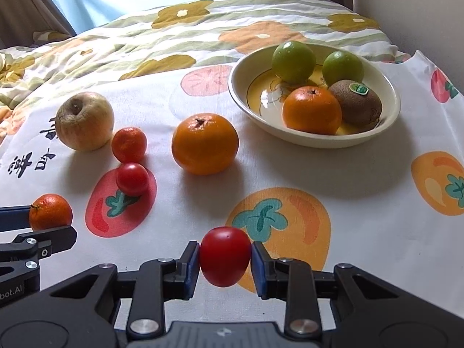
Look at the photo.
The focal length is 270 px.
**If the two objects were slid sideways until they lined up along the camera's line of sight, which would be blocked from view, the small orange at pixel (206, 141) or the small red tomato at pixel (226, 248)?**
the small orange

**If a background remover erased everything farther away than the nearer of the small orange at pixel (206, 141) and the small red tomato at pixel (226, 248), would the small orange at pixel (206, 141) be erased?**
yes

